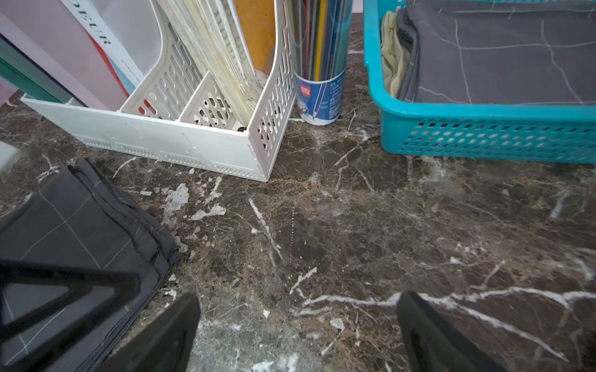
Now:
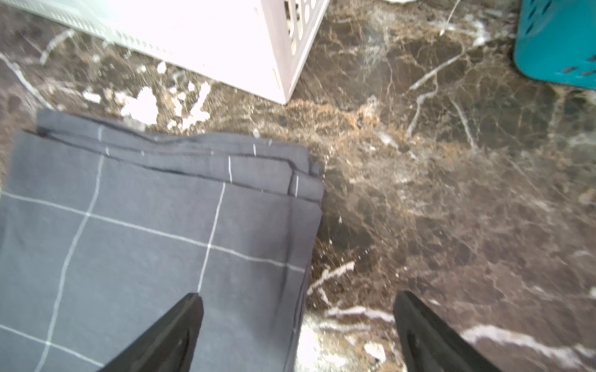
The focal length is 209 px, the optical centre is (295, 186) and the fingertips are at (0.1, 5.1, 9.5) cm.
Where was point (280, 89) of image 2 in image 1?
[263, 174]
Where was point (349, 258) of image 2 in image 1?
[313, 265]
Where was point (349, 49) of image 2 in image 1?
[299, 149]
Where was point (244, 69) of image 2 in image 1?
[242, 167]
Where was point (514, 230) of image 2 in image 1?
[403, 232]
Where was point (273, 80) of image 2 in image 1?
[258, 170]
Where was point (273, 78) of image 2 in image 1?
[258, 169]
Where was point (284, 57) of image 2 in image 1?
[263, 158]
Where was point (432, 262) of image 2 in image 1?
[362, 258]
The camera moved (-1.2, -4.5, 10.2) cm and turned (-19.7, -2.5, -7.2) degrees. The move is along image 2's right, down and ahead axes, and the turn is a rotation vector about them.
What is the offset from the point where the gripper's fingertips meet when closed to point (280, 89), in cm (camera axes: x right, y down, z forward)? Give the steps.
In image 1: (263, 174)
Lens distortion: small
With the camera's turn undone = (263, 174) rotated by (19.7, 2.5, 7.2) degrees = (277, 94)
Parallax in y = 94 - 89 = 5 px, too small to triangulate
Depth ≈ 14.7 cm
Right of the camera ≈ -1.0 cm
Down from the camera ≈ -6.4 cm
Offset = (right, down, depth) - fingertips = (-1.0, -6.4, 14.7) - (0.1, 5.1, 9.5) = (-1.1, -11.5, 5.2) cm
Is that point where the fingertips would close? no
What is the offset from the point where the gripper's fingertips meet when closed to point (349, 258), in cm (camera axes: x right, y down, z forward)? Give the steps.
In image 1: (313, 265)
Lens distortion: small
With the camera's turn undone = (313, 265) rotated by (19.7, 2.5, 7.2) degrees = (316, 192)
Parallax in y = 192 - 258 = -66 px
Pixels from centre = 192 - 186 = 6 px
Depth = (focal length * move down - pixels from centre * move ahead) / parallax = (209 * (-4.5) - 6 * 10.2) / (-66) = (-940.5 - 61.2) / (-66) = -1001.7 / (-66) = 15.2 cm
Right of the camera ≈ 3.9 cm
Down from the camera ≈ 4.9 cm
Offset = (right, down, depth) - fingertips = (3.9, 4.9, 15.2) - (0.1, 5.1, 9.5) = (3.8, -0.2, 5.7) cm
Is that point where the fingertips would close? no
